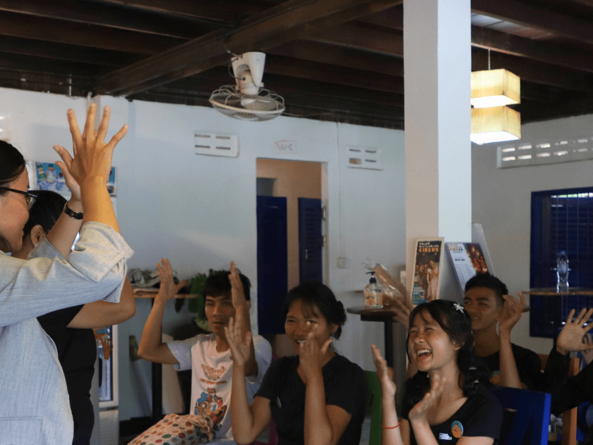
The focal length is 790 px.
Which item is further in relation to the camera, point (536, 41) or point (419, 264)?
point (536, 41)

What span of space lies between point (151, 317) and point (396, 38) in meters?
2.63

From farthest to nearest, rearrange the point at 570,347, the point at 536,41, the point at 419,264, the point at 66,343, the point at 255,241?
the point at 255,241
the point at 536,41
the point at 419,264
the point at 570,347
the point at 66,343

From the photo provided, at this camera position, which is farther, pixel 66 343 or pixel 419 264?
pixel 419 264

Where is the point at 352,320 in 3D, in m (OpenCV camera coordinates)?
(0.53, 0.92, 7.32)

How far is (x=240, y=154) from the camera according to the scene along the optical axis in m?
6.74

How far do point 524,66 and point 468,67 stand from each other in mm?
2714

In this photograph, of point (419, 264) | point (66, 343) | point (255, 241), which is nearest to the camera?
point (66, 343)

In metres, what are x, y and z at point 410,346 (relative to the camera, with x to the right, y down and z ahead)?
(0.35, 0.38, 2.40)

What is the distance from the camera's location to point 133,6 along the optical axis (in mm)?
4298

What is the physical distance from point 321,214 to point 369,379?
191 inches

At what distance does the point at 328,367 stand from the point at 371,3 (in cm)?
191

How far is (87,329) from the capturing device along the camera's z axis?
6.58 ft

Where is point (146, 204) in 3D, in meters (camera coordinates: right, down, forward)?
(-1.17, -0.14, 6.24)

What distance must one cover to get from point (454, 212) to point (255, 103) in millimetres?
1588

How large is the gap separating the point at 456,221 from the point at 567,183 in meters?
4.10

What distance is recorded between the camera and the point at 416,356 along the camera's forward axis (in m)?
2.26

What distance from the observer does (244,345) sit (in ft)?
8.98

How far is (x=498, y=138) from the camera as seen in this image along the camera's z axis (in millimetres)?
4962

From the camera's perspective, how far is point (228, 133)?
21.9 ft

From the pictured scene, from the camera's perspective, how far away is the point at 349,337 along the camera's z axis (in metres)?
7.31

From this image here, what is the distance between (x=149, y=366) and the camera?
20.4 ft

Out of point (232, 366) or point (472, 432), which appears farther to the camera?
point (232, 366)
